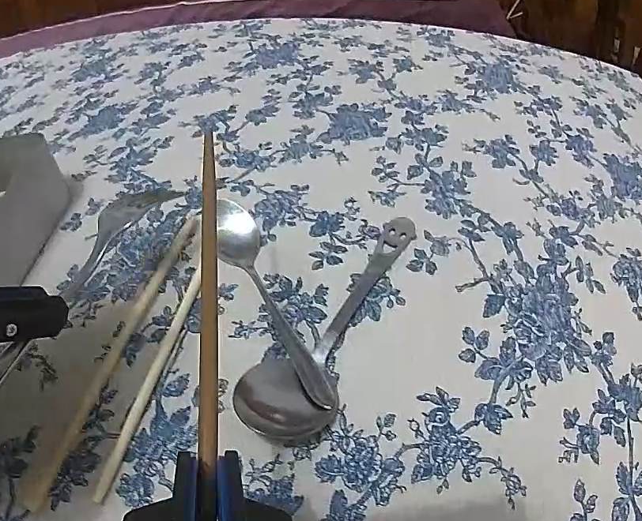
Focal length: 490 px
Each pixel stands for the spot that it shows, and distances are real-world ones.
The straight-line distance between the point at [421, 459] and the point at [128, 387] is 14.0 cm.
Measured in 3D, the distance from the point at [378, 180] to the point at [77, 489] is 25.7 cm.
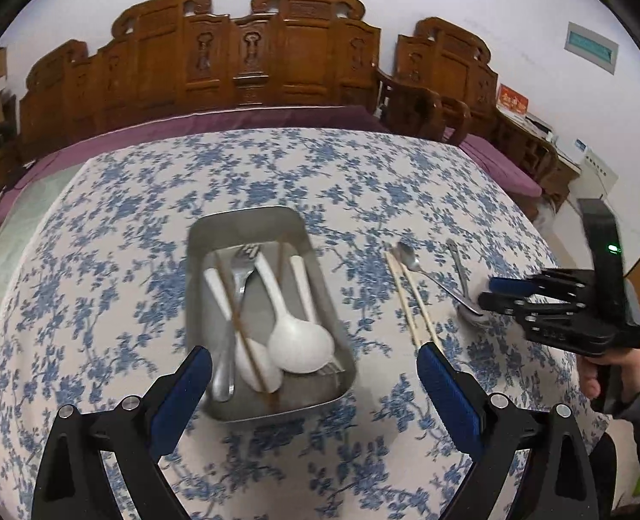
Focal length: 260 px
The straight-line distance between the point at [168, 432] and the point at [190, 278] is 18.1 cm.
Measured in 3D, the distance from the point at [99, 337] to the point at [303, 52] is 127.2 cm.
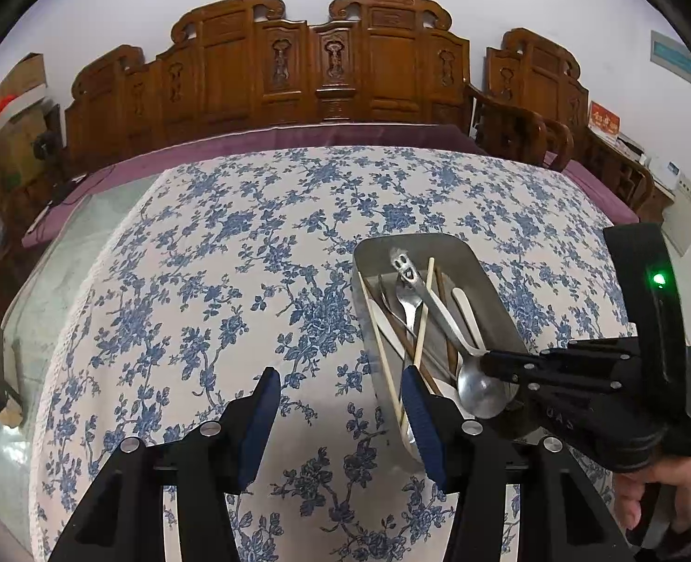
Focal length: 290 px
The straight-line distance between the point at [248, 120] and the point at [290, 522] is 130.1 cm.
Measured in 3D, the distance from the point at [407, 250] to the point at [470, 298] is 8.4 cm.
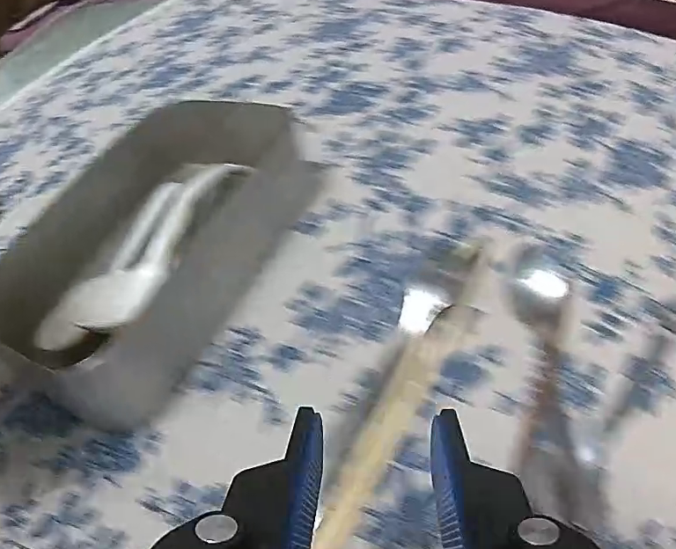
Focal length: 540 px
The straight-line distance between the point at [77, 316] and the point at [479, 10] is 53.1 cm.
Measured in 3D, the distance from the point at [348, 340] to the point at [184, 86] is 36.4 cm.
